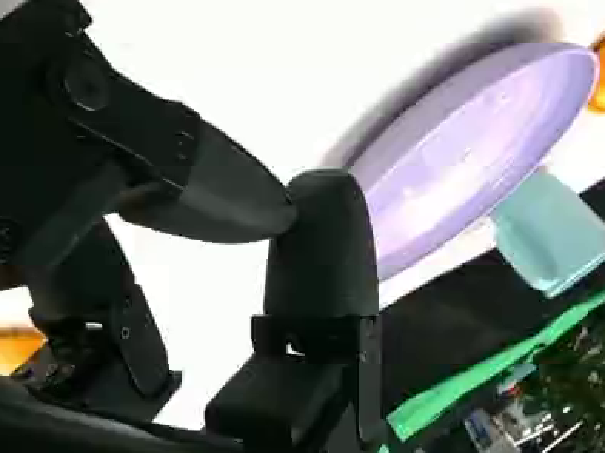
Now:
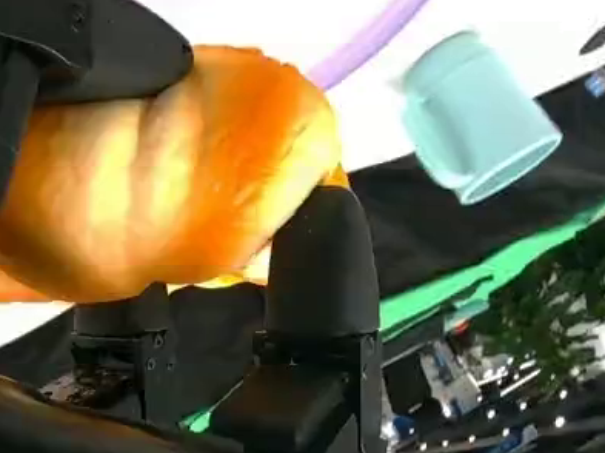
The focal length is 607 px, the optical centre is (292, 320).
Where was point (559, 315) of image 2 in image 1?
[596, 367]
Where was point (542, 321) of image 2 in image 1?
[580, 374]
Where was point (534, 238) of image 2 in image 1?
[583, 304]
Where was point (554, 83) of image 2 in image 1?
[595, 181]
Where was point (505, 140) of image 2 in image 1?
[582, 250]
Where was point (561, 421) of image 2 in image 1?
out of view
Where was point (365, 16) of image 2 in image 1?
[483, 183]
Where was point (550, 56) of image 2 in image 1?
[592, 166]
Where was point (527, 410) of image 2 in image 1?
out of view
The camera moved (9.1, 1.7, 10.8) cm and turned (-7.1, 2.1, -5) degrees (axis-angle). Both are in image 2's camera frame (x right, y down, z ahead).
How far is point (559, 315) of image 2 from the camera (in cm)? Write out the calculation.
In image 1: (596, 367)
Lens distortion: small
Corrected for the turn = (596, 367) rotated by (7.1, -2.1, 5) degrees = (566, 316)
Shift in x = 566 − 559 = 7 px, too small to triangulate
Estimated depth ≈ 414.7 cm
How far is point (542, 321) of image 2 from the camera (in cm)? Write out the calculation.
In image 1: (580, 374)
Lens distortion: small
Corrected for the turn = (580, 374) rotated by (7.1, -2.1, 5) degrees = (549, 322)
Shift in x = 549 − 542 = 7 px, too small to triangulate
Estimated depth ≈ 418.8 cm
